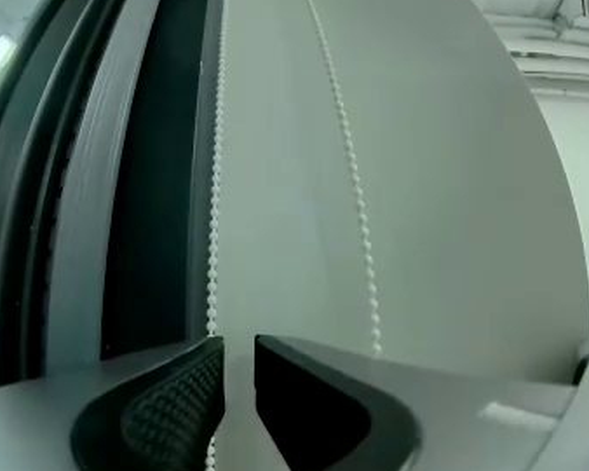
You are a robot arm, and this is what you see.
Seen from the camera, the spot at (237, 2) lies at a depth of 19.2 centimetres.
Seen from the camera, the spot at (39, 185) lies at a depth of 8.4 centimetres.
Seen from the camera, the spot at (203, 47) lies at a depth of 14.4 centimetres.
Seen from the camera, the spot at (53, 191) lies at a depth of 8.6 centimetres.
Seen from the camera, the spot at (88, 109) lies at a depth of 9.2 centimetres.
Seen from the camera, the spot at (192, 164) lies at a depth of 12.7 centimetres.
